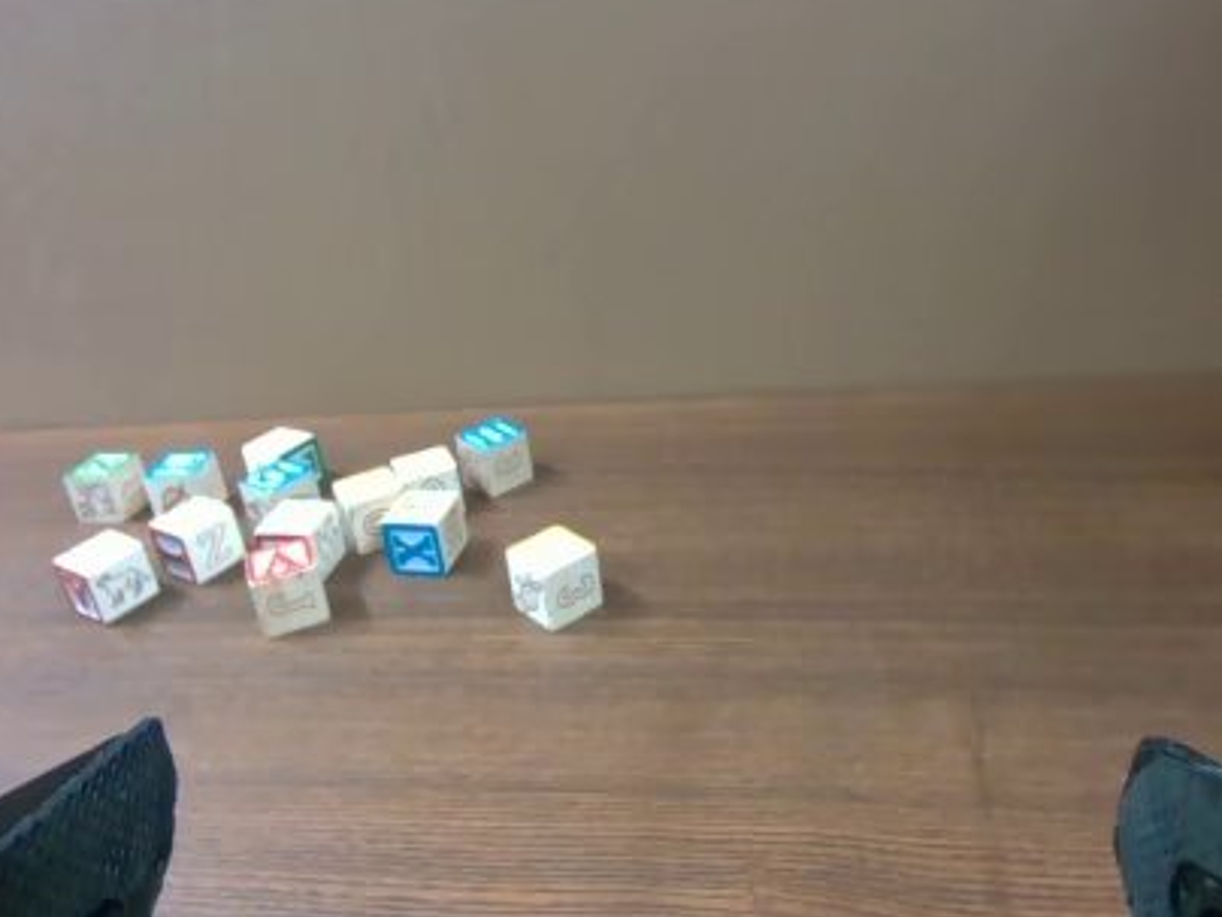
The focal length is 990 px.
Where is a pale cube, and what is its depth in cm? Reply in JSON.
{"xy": [107, 476], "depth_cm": 53.8}
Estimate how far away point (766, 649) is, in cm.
39.6
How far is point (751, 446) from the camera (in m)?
0.562
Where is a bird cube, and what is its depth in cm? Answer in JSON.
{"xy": [195, 531], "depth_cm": 47.3}
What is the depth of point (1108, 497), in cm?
47.7
